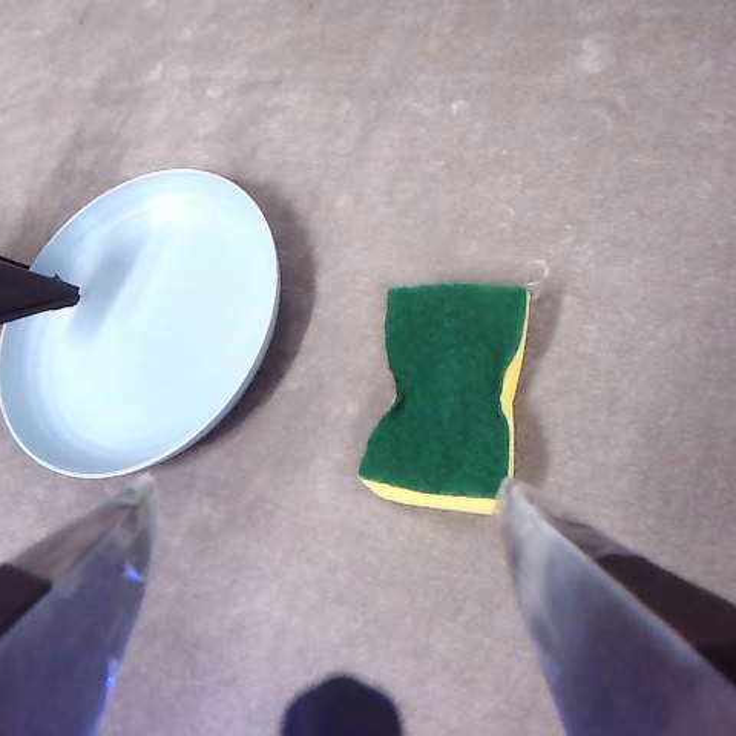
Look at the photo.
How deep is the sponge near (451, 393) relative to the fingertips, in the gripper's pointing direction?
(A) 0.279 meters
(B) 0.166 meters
(B)

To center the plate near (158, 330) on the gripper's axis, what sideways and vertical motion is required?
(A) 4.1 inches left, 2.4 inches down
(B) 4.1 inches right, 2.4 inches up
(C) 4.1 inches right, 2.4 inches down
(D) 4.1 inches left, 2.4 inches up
(A)

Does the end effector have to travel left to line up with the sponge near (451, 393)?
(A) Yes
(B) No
(B)

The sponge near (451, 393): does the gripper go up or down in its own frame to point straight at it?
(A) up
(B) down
(B)

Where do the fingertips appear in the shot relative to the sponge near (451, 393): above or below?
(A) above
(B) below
(B)

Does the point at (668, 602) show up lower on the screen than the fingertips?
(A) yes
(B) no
(A)

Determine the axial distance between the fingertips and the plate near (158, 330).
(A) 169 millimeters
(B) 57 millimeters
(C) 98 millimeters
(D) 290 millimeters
(D)

